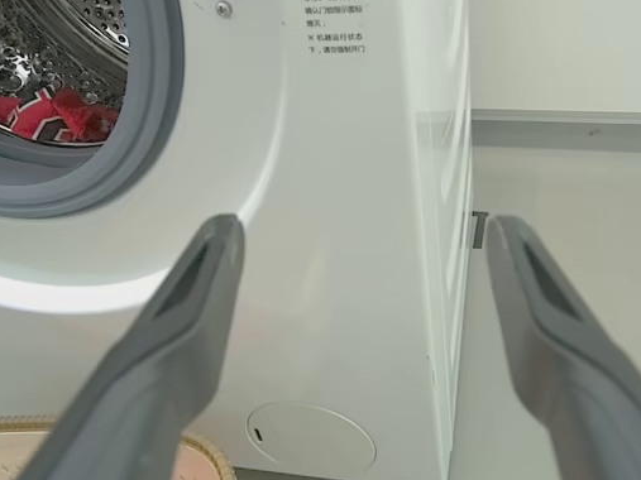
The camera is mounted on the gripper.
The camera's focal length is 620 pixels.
Operator: distance from point (x=425, y=47) to point (x=288, y=128)? Report lengths in centimeters. Number only.
Robot: 8.1
Operator: the depth at point (x=487, y=324)? Report lengths in centimeters. Number only.
Robot: 67.5
Operator: How far into the scene is point (x=168, y=8), counting from the camera? Report lengths in centimeters. Number only.
Robot: 30.9
Operator: Estimate the distance from the camera to point (x=288, y=128). Report lengths in centimeters. Number only.
Robot: 31.8
Operator: Which would the camera see as farther away: point (x=38, y=8) or point (x=422, y=255)?
Robot: point (x=38, y=8)
Operator: Distance from point (x=168, y=8) to point (x=487, y=324)? Report lengths in centimeters. Number only.
Robot: 49.3
Operator: How far back from the lens is point (x=425, y=47)? Report lengths in centimeters. Number only.
Robot: 30.5
